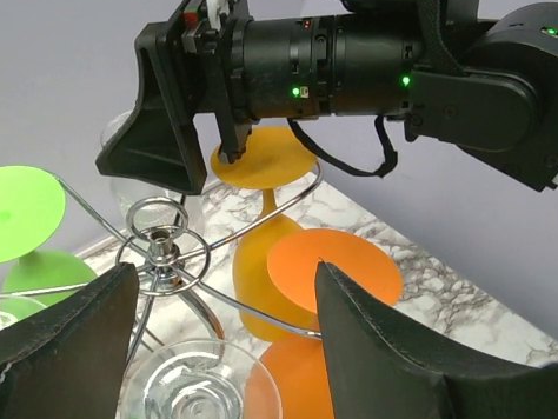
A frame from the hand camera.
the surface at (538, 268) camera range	66.4 centimeters
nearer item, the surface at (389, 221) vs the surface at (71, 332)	the surface at (71, 332)
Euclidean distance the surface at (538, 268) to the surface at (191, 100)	59.9 centimeters
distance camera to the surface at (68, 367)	8.8 centimeters
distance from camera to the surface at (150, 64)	23.1 centimeters
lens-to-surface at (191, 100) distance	25.0 centimeters
